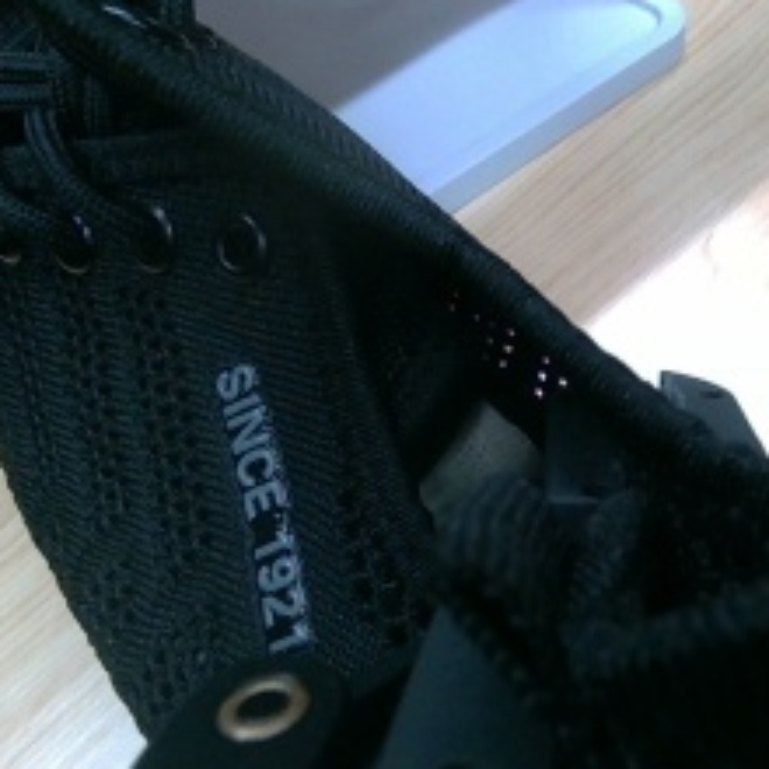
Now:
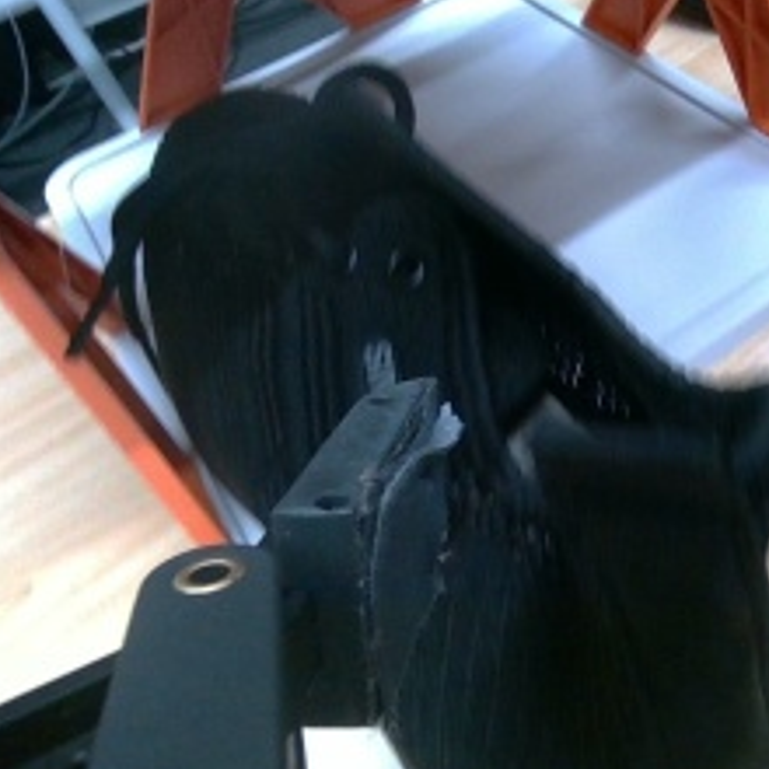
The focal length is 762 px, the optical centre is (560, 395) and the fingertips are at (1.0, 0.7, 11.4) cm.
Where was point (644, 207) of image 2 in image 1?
[476, 33]
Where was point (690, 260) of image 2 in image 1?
[521, 68]
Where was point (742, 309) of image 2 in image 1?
[566, 99]
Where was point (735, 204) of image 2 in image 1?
[562, 24]
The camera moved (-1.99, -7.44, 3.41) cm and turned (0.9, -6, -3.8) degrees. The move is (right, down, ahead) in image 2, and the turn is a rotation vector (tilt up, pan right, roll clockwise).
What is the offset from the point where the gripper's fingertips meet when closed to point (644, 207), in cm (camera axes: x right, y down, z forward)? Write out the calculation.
Match in image 1: (476, 33)
Lens distortion: small
With the camera's turn undone = (476, 33) rotated by (-0.9, 6, 3.8) degrees = (580, 47)
Disparity in y = 47 - 207 = -160 px
Pixels from centre = 47 - 395 = -348 px
Depth = (focal length * move down - pixels from centre * move ahead) / disparity = (762 * (-7.44) - (-348) * 3.41) / (-160) = (-5669.28 - (-1186.68)) / (-160) = -4482.6 / (-160) = 28.0 cm
Right of the camera = (x - centre x) * depth / focal length = (644 - 560) * 28.0 / 762 = 3.1 cm
Down from the camera = (y - centre y) * depth / focal length = (207 - 395) * 28.0 / 762 = -6.9 cm
Offset = (right, down, depth) - fingertips = (3.1, -6.9, 28.0) - (1.0, 0.7, 11.4) = (2.1, -7.6, 16.6) cm
Is that point where the fingertips would close? no
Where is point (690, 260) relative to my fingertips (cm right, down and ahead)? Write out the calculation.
Match in image 1: (521, 68)
Lens distortion: small
With the camera's turn undone = (521, 68) rotated by (-0.9, 6, 3.8) degrees = (622, 82)
Disparity in y = 82 - 260 = -178 px
Pixels from centre = 82 - 395 = -313 px
Depth = (focal length * move down - pixels from centre * move ahead) / disparity = (762 * (-7.44) - (-313) * 3.41) / (-178) = (-5669.28 - (-1067.33)) / (-178) = -4601.95 / (-178) = 25.9 cm
Right of the camera = (x - centre x) * depth / focal length = (690 - 560) * 25.9 / 762 = 4.4 cm
Down from the camera = (y - centre y) * depth / focal length = (260 - 395) * 25.9 / 762 = -4.6 cm
Offset = (right, down, depth) - fingertips = (4.4, -4.6, 25.9) - (1.0, 0.7, 11.4) = (3.4, -5.3, 14.5) cm
Is that point where the fingertips would close? no
